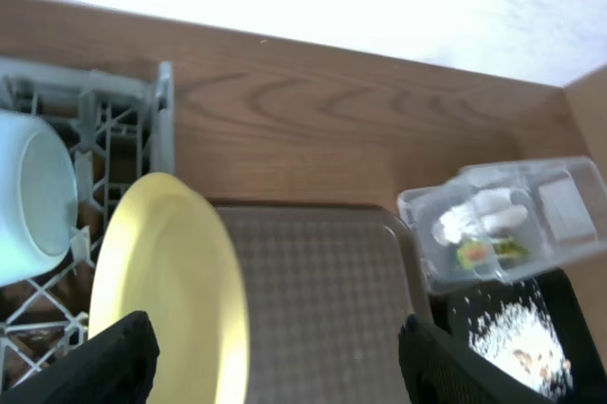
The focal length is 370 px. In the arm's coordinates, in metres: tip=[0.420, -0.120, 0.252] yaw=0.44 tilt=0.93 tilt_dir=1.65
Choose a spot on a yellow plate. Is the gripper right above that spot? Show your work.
Yellow plate: at (168, 269)
Going straight down, the gripper lands at: (164, 342)
Gap right in the image ≈ -0.003 m
Gap up in the image ≈ 0.045 m
Image right, in the arm's axes = (cos(yaw), sin(yaw)) = (cos(0.44), sin(0.44)) = (0.905, 0.426)
Image up, in the arm's axes = (-sin(yaw), cos(yaw)) = (-0.426, 0.905)
Move = gap right * image right + gap up * image up = -0.003 * (0.905, 0.426) + 0.045 * (-0.426, 0.905) = (-0.022, 0.039) m
Goal = tip + move = (0.420, -0.120) + (-0.022, 0.039) = (0.398, -0.081) m
Length of the move = sqrt((-0.022)^2 + 0.039^2) = 0.045 m
Lined up (within 0.02 m)? 0.045 >= 0.02, so no
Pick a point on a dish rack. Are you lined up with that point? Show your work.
Dish rack: at (108, 110)
Going straight down, the gripper lands at: (164, 342)
Gap right in the image ≈ -0.063 m
Gap up in the image ≈ 0.201 m
Image right, in the arm's axes = (cos(yaw), sin(yaw)) = (cos(0.44), sin(0.44)) = (0.905, 0.426)
Image up, in the arm's axes = (-sin(yaw), cos(yaw)) = (-0.426, 0.905)
Move = gap right * image right + gap up * image up = -0.063 * (0.905, 0.426) + 0.201 * (-0.426, 0.905) = (-0.143, 0.155) m
Goal = tip + move = (0.420, -0.120) + (-0.143, 0.155) = (0.277, 0.035) m
Length of the move = sqrt((-0.143)^2 + 0.155^2) = 0.211 m
Lined up (within 0.02 m)? 0.211 >= 0.02, so no
